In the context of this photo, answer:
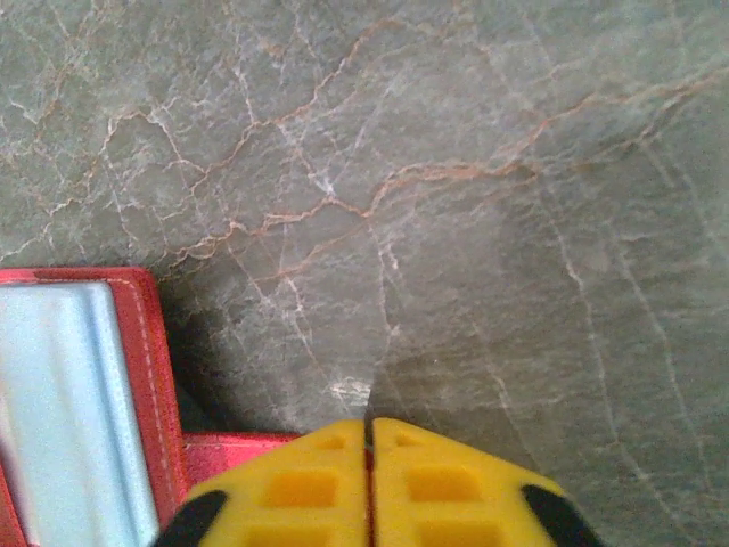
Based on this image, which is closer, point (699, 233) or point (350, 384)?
point (699, 233)

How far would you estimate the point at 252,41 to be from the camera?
0.089 meters

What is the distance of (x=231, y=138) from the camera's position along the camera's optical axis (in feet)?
0.313

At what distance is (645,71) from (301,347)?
0.079 meters

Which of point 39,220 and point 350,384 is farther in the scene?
point 39,220

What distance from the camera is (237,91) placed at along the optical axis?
0.304 feet

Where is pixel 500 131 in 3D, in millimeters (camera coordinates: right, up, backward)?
(21, 23, -72)

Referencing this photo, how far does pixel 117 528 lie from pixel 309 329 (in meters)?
0.056

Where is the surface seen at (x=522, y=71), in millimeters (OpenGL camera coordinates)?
(24, 31, -69)

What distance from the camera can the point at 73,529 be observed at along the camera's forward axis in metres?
0.095

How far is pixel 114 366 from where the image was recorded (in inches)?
3.36

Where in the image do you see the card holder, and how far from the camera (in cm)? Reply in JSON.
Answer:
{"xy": [161, 377], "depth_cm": 9.1}

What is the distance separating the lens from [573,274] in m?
0.072

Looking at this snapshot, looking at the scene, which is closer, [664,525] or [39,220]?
[664,525]

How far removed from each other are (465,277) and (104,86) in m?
0.099

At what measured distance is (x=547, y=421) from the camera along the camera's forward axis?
78 millimetres

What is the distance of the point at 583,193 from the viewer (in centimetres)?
6.9
